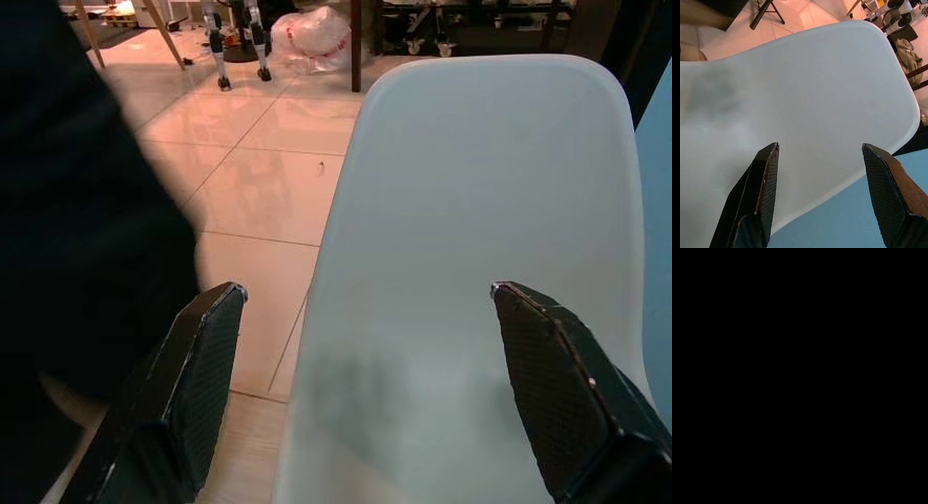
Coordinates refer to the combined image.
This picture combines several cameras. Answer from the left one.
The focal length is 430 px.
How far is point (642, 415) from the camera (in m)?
0.07
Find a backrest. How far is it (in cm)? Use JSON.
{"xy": [495, 199], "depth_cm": 41.3}
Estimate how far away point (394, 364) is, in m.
0.49
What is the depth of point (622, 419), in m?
0.07
